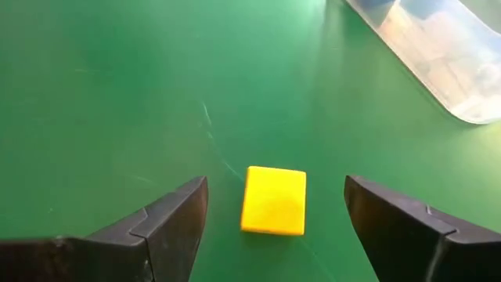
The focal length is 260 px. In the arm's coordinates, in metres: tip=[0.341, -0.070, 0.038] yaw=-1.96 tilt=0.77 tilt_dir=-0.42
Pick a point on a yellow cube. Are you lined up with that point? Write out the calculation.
Yellow cube: at (273, 199)
Going straight down, the gripper lands at: (275, 195)
Offset right in the image ≈ -0.001 m
Offset up in the image ≈ -0.001 m
Image right, in the arm's axes = (cos(yaw), sin(yaw)) = (cos(-1.96), sin(-1.96)) = (-0.379, -0.925)
Image up, in the arm's axes = (-sin(yaw), cos(yaw)) = (0.925, -0.379)
Move = offset right × image right + offset up × image up = -0.001 × (-0.379, -0.925) + (-0.001) × (0.925, -0.379) = (-0.001, 0.001) m
New position = tip + move = (0.341, -0.070) + (-0.001, 0.001) = (0.340, -0.069) m
Distance to move = √((-0.001)² + 0.001²) = 0.001 m
Lined up (within 0.02 m)? 0.001 < 0.02, so yes
